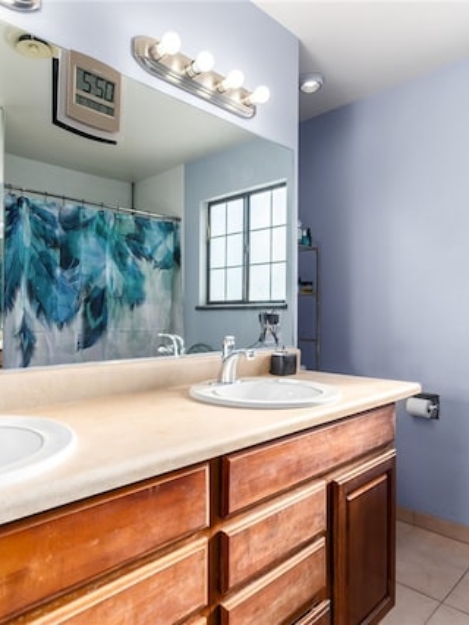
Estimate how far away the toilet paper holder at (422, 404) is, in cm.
224.8
